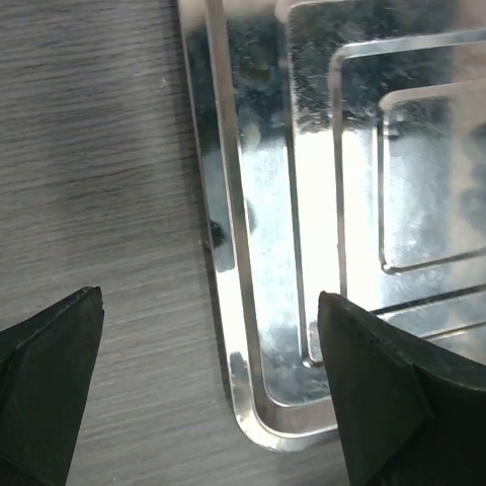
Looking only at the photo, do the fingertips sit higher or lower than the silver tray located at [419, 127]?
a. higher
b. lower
b. lower
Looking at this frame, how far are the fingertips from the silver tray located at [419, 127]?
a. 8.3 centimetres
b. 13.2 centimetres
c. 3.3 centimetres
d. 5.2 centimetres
b. 13.2 centimetres
